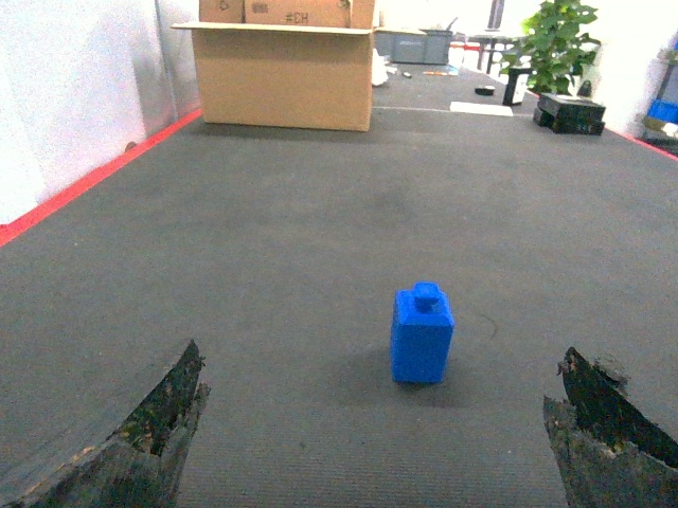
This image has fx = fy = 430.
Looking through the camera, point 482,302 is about 49.9 centimetres away.
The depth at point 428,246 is 61.6 centimetres.
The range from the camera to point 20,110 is 66.4 centimetres.
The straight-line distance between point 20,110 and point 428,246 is 66.1 centimetres.
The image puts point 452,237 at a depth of 64.4 centimetres.
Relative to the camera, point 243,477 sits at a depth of 30.9 centimetres.
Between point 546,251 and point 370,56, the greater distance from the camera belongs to point 370,56.
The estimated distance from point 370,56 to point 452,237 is 61.0 centimetres.
